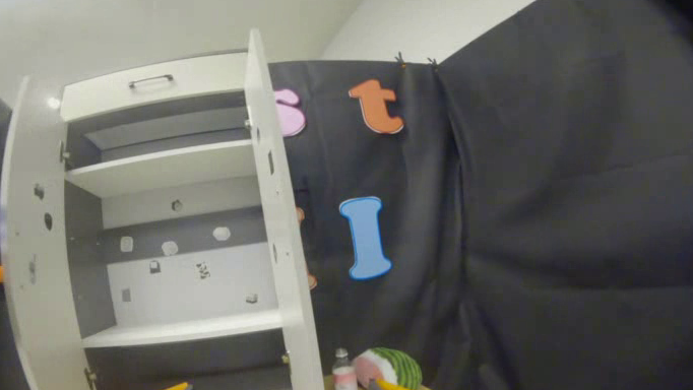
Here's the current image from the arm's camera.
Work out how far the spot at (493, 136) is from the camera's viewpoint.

I'd say 111.6 cm.

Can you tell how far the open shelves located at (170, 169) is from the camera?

The camera is 76.8 cm from the open shelves located at (170, 169).

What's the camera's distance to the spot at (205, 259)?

The spot at (205, 259) sits about 90.8 cm away.

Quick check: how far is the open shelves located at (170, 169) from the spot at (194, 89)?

roughly 24.8 cm

